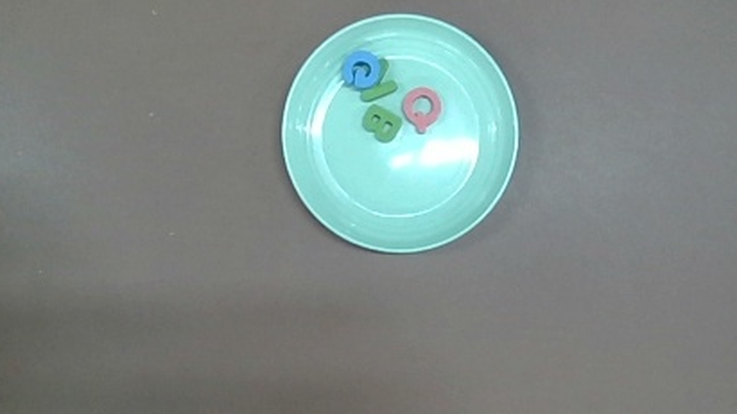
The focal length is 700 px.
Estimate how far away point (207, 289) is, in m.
0.62
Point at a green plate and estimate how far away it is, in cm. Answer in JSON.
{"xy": [413, 190], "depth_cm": 60.4}
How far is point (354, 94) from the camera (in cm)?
59.5
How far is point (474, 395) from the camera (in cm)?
62.4
